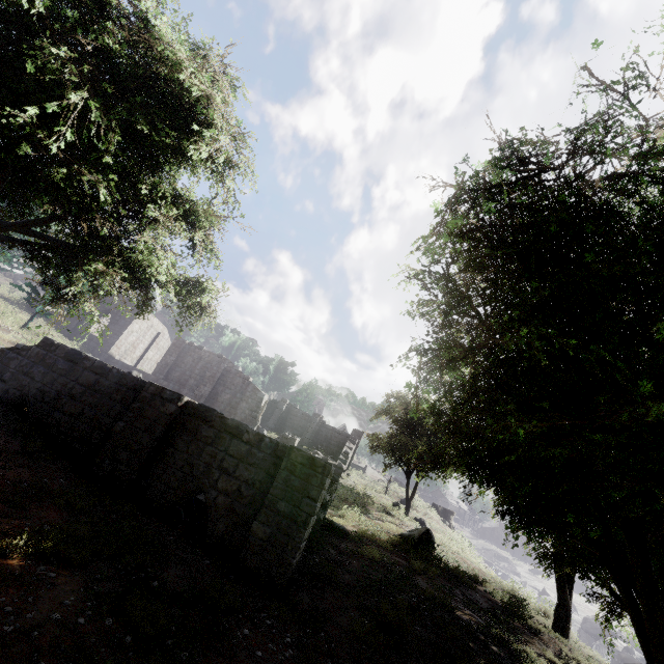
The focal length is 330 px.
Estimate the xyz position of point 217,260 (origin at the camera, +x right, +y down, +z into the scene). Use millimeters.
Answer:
(-3682, -2283, 10664)

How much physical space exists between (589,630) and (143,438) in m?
55.5

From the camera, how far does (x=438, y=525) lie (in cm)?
2916

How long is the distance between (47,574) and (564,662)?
14.0 m

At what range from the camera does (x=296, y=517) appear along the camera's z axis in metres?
8.55

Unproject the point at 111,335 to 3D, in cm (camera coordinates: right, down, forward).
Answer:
(-2189, 36, 3297)

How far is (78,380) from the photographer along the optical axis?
428 inches

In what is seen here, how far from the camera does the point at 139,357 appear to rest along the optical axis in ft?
123

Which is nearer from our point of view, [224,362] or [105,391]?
[105,391]

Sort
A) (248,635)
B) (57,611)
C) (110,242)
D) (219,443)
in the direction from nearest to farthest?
(57,611) → (248,635) → (110,242) → (219,443)

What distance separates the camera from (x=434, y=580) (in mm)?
11719

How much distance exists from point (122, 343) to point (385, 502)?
1149 inches

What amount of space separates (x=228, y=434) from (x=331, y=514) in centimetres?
889

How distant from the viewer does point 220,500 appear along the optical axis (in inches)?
359

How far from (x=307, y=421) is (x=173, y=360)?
1618cm

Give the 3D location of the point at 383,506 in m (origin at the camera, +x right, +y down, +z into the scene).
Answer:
(3.62, 12.32, 23.41)

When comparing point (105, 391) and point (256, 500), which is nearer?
point (256, 500)

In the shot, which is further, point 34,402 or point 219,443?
point 34,402

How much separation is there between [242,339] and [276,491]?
2758 inches

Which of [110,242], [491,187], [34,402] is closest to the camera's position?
[491,187]

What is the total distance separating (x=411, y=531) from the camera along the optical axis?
621 inches

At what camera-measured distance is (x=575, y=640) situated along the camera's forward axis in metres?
14.0

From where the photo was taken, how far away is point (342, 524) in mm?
14742
